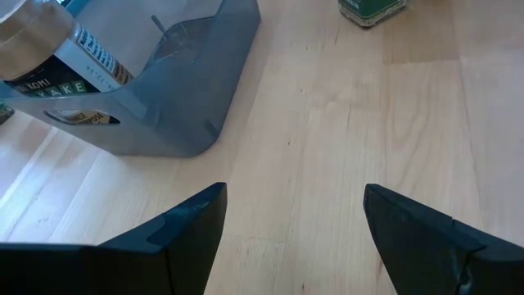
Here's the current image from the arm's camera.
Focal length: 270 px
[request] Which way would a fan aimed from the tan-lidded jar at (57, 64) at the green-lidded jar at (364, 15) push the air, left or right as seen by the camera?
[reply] Right
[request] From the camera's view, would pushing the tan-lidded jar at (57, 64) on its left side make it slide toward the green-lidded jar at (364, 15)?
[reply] Yes
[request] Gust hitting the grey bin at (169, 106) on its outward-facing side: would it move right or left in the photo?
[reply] Right
